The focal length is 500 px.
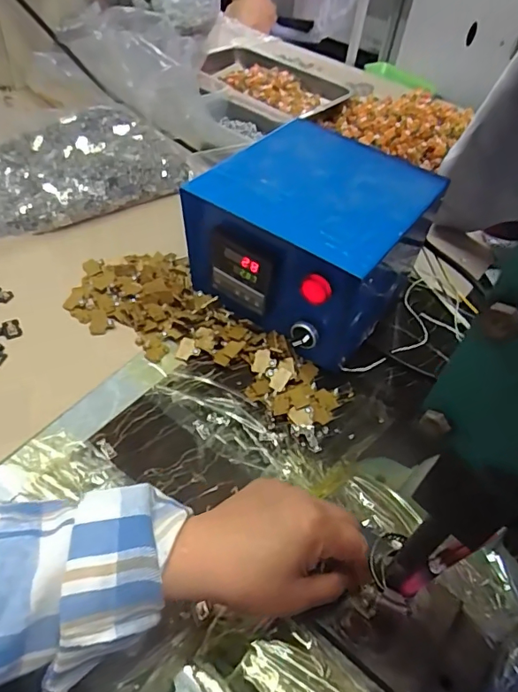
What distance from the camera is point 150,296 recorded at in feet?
1.750

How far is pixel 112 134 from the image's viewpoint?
66.9 cm

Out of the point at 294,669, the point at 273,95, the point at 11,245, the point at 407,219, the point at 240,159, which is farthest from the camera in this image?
the point at 273,95

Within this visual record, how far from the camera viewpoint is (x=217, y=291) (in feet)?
1.697

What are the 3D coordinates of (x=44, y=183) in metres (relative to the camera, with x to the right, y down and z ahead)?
(-0.273, -0.207, 0.635)

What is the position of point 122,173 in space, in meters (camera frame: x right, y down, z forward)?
(-0.175, -0.222, 0.639)

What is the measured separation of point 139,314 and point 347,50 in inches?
96.54

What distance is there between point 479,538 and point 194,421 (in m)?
0.297

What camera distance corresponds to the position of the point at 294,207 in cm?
43.7

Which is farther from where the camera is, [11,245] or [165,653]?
[11,245]

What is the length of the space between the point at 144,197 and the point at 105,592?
529 mm

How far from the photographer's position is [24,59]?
0.815 meters

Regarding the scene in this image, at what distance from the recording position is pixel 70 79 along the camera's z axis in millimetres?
747

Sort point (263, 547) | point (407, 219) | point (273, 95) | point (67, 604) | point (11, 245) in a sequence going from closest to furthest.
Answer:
point (67, 604), point (263, 547), point (407, 219), point (11, 245), point (273, 95)

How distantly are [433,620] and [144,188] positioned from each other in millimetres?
575

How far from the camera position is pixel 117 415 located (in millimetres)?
454

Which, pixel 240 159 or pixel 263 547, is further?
pixel 240 159

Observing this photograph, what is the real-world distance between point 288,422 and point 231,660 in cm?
20.5

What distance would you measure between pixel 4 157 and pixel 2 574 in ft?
1.919

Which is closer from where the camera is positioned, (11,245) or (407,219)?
(407,219)

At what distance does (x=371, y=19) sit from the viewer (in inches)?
97.00

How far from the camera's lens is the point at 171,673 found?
12.93 inches

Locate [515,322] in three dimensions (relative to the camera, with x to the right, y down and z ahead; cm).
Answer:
(6.8, -0.6, 13.3)
